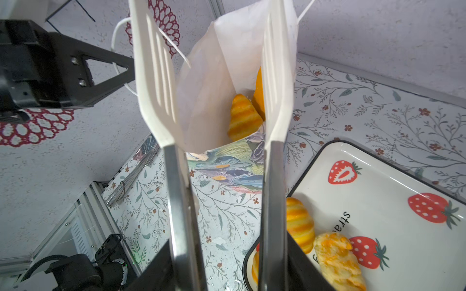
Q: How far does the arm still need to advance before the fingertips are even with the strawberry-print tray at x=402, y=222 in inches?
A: 5.3
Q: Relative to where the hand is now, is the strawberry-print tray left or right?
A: right
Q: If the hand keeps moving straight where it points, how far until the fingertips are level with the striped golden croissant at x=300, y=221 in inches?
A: 5.5
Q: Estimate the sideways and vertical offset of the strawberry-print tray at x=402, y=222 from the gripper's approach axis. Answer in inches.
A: right 12.2, down 6.6
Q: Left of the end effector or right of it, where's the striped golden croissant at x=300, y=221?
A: right
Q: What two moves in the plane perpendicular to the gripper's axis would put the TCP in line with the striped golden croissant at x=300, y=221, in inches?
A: right 5.0, down 6.6
